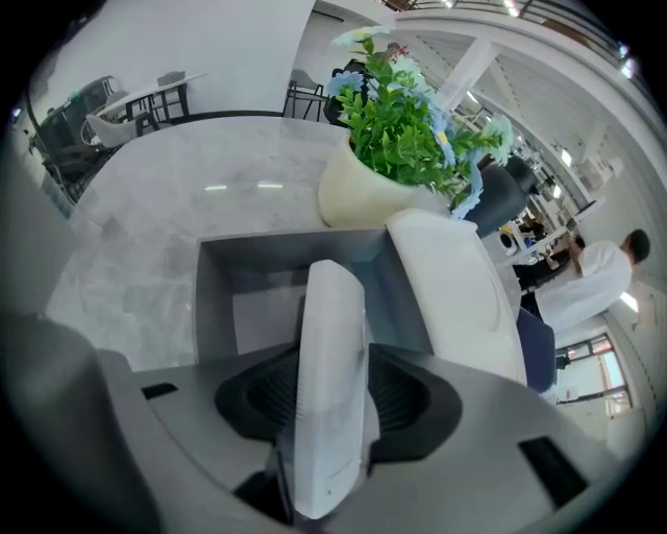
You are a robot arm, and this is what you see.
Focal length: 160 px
**distance camera the point at (290,309)**
~5.4 inches

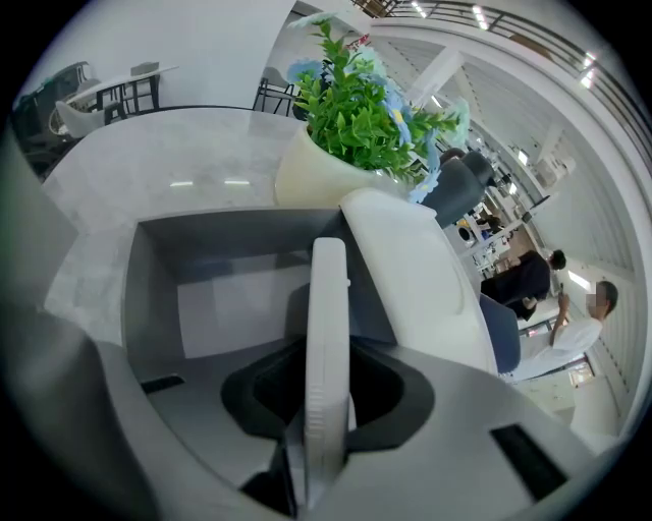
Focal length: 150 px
**distance camera the point at (358,138)**
~4.1 inches

